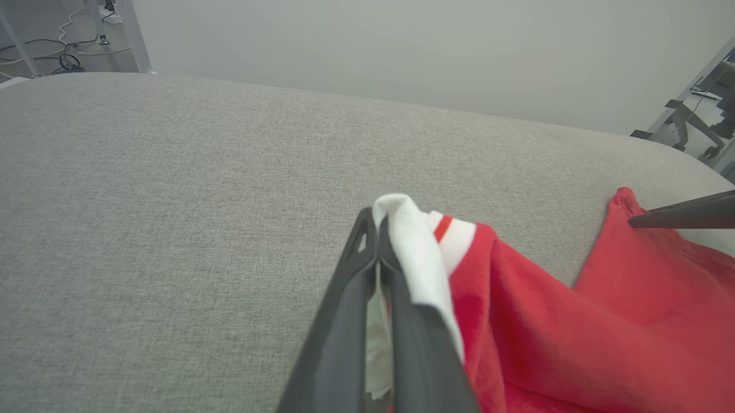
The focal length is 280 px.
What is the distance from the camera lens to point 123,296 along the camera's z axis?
14.3 cm

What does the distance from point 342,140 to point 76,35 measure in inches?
66.86

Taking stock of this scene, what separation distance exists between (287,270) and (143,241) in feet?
0.293

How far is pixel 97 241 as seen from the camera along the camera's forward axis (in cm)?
16.0

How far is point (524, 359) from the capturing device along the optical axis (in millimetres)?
143

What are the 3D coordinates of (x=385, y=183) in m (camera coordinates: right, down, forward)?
(0.016, -0.011, 0.235)

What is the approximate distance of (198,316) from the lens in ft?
0.470

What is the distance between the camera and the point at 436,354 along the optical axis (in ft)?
0.180

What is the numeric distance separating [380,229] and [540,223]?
0.207 m

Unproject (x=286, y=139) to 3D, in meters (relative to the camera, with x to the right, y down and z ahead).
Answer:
(-0.073, -0.053, 0.256)

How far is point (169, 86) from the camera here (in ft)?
1.001

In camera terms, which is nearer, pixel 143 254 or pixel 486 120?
pixel 143 254

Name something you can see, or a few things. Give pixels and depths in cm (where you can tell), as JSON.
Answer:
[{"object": "plain grey wall", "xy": [402, 46], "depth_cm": 53.0}, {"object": "metal stand", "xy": [683, 123]}]

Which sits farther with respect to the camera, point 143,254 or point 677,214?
point 677,214

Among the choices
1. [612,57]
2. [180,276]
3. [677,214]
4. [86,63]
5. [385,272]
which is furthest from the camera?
[86,63]

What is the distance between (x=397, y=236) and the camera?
8.0cm

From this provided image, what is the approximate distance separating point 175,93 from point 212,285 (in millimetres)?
245

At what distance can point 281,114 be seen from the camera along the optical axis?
11.40 inches
